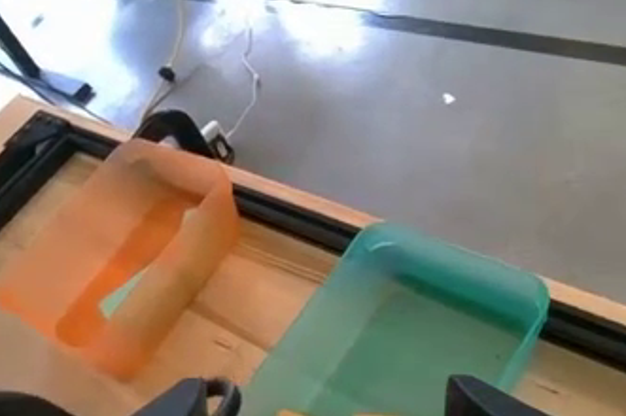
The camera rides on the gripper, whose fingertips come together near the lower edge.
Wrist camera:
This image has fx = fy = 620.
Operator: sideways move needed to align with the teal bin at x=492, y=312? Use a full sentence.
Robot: The left-right offset of the teal bin at x=492, y=312 with respect to the end effector is 13.3 centimetres to the right.
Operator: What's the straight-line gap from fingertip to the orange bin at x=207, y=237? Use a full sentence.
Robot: The separation between the fingertips and the orange bin at x=207, y=237 measures 40.1 centimetres.
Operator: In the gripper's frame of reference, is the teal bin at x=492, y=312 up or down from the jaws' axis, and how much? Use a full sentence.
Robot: In the tool frame, the vertical correction needed to align with the teal bin at x=492, y=312 is 9.7 centimetres down.
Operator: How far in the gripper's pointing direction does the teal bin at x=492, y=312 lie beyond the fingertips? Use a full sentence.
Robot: The approach depth from the fingertips to the teal bin at x=492, y=312 is about 28.0 centimetres.
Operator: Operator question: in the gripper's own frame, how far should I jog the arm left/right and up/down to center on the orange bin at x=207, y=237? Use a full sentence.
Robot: The alignment correction needed for the orange bin at x=207, y=237 in the gripper frame is 6.6 centimetres to the left and 7.5 centimetres down.
